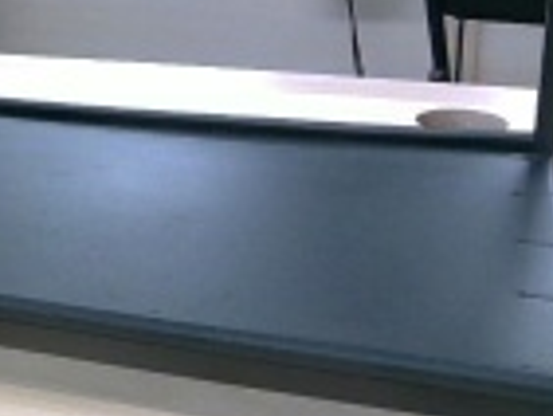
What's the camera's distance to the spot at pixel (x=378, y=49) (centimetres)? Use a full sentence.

Relative to the camera, the spot at pixel (x=378, y=49) sits at a depth of 162.0cm.

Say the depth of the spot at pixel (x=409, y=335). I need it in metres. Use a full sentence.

From the lens, the spot at pixel (x=409, y=335) is about 0.254m away.

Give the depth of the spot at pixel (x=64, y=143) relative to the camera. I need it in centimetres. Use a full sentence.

The camera is separated from the spot at pixel (x=64, y=143) by 40.1cm.

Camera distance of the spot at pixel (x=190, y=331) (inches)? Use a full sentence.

The camera is separated from the spot at pixel (x=190, y=331) by 9.9in.

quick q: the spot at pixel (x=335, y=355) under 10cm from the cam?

No

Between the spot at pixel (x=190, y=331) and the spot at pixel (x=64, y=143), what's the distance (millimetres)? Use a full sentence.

The distance separating the spot at pixel (x=190, y=331) and the spot at pixel (x=64, y=143) is roughly 179mm.

